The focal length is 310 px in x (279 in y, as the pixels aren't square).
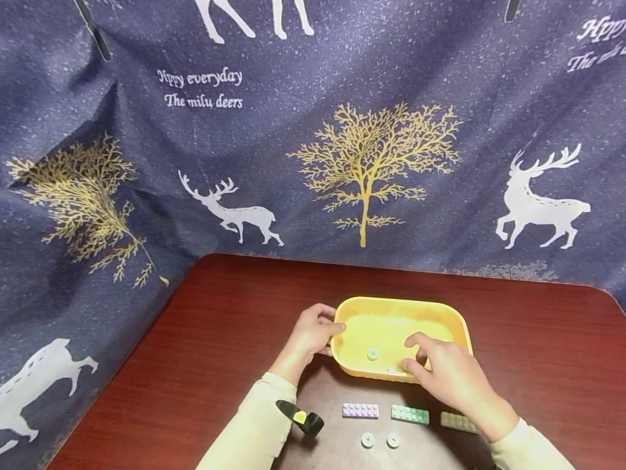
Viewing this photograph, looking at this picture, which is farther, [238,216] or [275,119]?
[238,216]

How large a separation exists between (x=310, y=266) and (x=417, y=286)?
0.914ft

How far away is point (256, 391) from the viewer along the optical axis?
444mm

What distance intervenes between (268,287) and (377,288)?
0.878 ft

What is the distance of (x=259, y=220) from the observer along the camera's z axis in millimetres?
695

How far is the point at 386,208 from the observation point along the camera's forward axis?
1.965 ft

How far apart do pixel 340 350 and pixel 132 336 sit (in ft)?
1.34

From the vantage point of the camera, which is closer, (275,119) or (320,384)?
(275,119)

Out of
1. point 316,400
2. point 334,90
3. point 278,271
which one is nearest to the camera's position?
point 334,90

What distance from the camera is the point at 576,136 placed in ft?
1.53

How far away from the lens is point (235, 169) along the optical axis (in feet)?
1.82

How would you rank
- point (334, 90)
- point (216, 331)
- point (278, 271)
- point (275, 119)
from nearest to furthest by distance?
point (334, 90)
point (275, 119)
point (216, 331)
point (278, 271)

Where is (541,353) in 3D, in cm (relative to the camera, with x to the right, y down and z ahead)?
(42.8, 24.8, 54.9)

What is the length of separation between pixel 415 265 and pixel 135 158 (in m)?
0.66

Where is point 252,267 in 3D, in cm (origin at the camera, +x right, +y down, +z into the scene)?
(-16.1, 9.8, 83.1)

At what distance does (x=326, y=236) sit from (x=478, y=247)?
1.104 feet

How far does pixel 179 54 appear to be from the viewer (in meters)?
0.45

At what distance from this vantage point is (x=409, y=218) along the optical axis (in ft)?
1.99

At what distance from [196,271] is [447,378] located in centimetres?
64.8

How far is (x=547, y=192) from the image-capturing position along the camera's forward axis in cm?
53.1

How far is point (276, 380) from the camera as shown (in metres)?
0.45

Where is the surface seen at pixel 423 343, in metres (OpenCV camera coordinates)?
(0.173, 0.188, 0.467)

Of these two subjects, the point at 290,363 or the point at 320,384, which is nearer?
the point at 290,363
